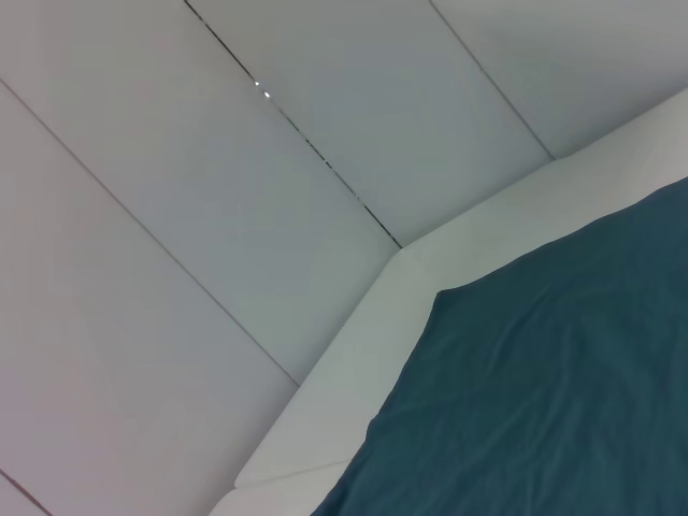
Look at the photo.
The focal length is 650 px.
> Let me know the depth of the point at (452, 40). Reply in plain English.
The point at (452, 40) lies at roughly 38.6 inches from the camera.
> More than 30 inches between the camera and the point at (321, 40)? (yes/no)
Yes.
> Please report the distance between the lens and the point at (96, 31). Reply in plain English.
By my estimate, the point at (96, 31) is 41.0 inches from the camera.
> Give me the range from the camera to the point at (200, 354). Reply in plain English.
In camera coordinates, the point at (200, 354) has a depth of 40.8 inches.
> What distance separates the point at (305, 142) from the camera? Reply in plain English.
The point at (305, 142) appears at a camera distance of 49.5 inches.
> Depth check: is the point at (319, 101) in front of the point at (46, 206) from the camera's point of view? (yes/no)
No.
